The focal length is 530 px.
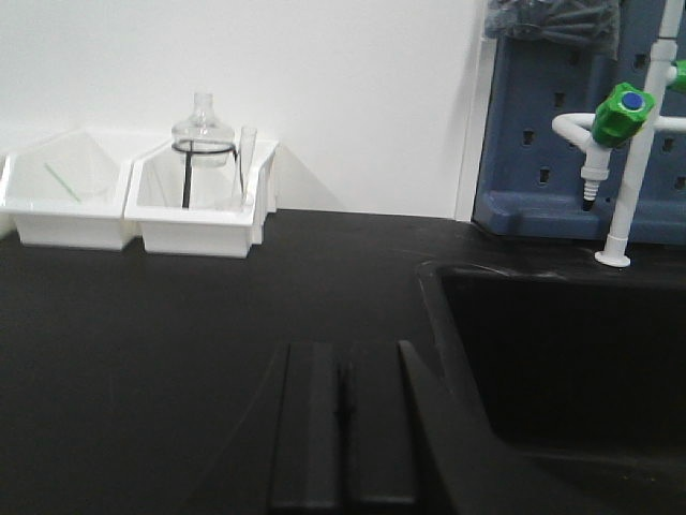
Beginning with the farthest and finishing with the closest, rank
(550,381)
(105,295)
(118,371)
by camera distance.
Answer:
1. (550,381)
2. (105,295)
3. (118,371)

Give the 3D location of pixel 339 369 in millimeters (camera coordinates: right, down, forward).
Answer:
(-1, 25, 103)

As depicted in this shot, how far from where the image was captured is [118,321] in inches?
20.68

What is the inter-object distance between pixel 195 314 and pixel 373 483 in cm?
49.5

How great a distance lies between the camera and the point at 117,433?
383 mm

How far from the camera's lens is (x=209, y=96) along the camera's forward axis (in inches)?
27.14

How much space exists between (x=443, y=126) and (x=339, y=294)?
362mm

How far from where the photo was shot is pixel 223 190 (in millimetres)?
721

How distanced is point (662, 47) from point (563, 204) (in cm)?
25.0

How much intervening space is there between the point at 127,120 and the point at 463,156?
530 mm

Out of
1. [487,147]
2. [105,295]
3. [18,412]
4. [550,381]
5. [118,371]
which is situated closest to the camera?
[18,412]

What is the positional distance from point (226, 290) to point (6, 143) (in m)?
0.507

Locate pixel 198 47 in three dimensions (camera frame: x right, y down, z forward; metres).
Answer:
(-0.214, -0.288, 0.789)

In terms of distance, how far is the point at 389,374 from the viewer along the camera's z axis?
103 mm

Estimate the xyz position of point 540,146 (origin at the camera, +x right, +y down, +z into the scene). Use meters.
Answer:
(0.297, -0.143, 0.800)

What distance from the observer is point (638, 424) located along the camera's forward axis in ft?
2.442

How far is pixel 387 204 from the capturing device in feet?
2.858

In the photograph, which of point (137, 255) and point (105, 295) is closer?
point (105, 295)

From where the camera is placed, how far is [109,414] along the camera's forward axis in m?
0.402

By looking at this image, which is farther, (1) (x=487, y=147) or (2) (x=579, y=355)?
(1) (x=487, y=147)

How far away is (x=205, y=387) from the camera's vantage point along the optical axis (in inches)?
17.22

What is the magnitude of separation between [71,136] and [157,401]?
536 mm
